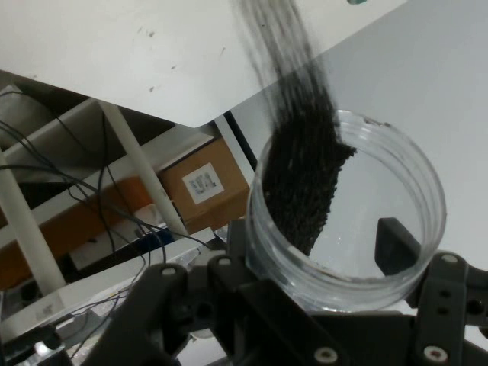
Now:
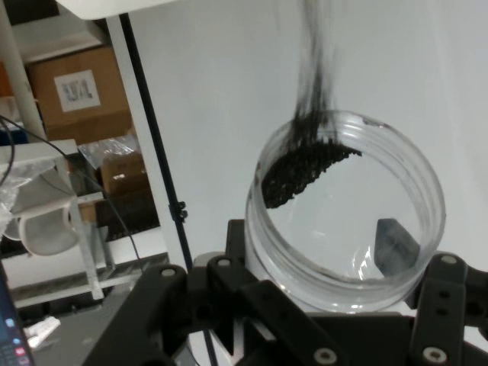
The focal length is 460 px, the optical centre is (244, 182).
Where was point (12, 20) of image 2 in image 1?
[141, 141]
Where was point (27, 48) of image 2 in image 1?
[156, 160]
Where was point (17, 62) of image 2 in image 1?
[151, 174]
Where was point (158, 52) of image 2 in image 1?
[262, 131]
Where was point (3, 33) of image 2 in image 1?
[135, 154]
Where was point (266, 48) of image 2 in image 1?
[360, 97]
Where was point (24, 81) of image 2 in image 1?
[160, 188]
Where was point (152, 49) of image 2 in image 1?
[256, 130]
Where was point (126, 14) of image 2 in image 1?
[228, 110]
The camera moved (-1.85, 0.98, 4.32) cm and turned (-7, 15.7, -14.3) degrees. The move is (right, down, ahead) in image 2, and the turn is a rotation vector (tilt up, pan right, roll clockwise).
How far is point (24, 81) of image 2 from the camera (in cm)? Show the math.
Same point in image 1: (160, 188)
Lens distortion: small
Corrected for the turn = (160, 188) rotated by (7, -15.7, 14.3) degrees = (28, 90)
Shift in y = 90 − 81 = 9 px, too small to triangulate
Estimated depth ≈ 103.0 cm
